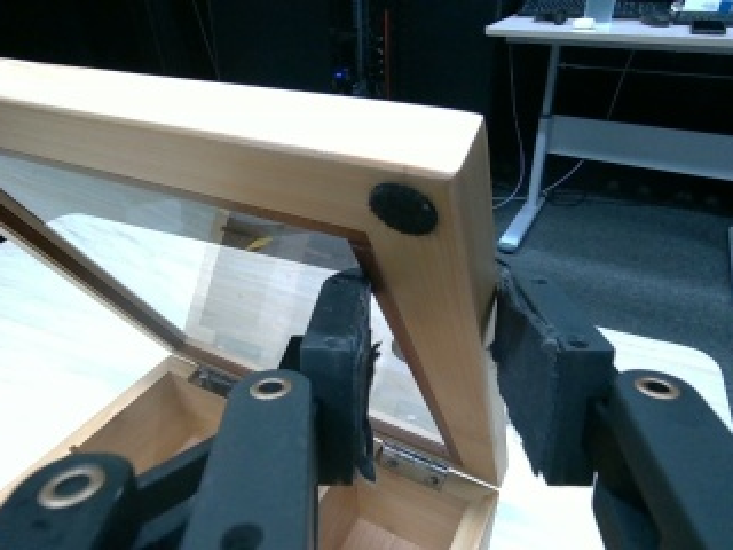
Q: I want to know how far the spot at pixel [365, 182] is from the spot at pixel [578, 464]. Report lengths in meters. Just the number.
A: 0.05
Q: Identify the one closer to the camera: the spot at pixel [19, 434] or the spot at pixel [351, 83].
A: spot at pixel [19, 434]
Q: Please identify which of the spot at pixel [365, 182] and the spot at pixel [28, 383] is nearest the camera.
A: spot at pixel [365, 182]
Q: Am I right that the spot at pixel [681, 200] is closer to the camera than the spot at pixel [344, 340], or not?
A: No
Q: If I'm looking through this camera, how far away is the spot at pixel [578, 464] (meters)? Just the number.
A: 0.08
